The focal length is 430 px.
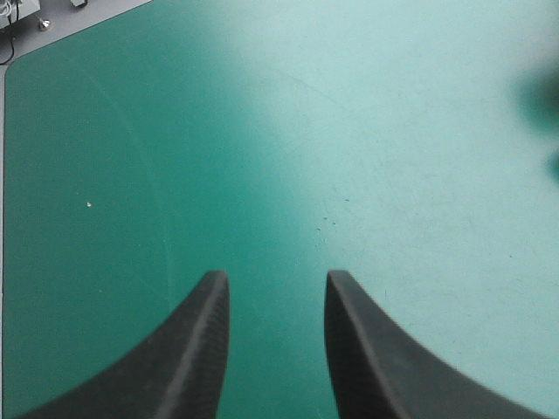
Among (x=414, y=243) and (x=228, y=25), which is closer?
(x=414, y=243)

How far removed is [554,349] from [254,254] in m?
0.269

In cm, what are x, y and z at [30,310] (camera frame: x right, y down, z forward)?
(-26.6, 13.3, 47.3)

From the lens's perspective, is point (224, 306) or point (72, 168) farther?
point (72, 168)

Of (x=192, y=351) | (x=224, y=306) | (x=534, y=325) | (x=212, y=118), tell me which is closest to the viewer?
(x=192, y=351)

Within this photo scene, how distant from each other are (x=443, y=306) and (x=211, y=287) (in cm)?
33.2

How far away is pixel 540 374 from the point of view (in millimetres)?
345

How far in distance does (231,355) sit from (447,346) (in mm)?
191

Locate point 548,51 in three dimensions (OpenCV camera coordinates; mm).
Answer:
(291, -147, 467)

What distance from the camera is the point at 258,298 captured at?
421mm

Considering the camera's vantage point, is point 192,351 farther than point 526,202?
No

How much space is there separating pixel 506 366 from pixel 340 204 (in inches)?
7.76

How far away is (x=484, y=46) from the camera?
48.7cm

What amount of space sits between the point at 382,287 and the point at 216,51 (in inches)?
14.66

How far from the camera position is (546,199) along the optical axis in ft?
1.318

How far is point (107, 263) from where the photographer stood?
47.6 centimetres

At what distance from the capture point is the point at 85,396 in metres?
0.063

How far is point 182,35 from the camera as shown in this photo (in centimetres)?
60.7

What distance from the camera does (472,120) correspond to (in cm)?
45.2

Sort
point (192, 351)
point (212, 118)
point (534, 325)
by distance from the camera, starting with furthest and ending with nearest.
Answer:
point (212, 118), point (534, 325), point (192, 351)

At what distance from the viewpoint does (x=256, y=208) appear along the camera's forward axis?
0.464 m

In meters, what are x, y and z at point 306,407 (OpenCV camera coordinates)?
(0.026, 0.188, 0.372)

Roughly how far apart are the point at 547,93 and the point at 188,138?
39.3 centimetres
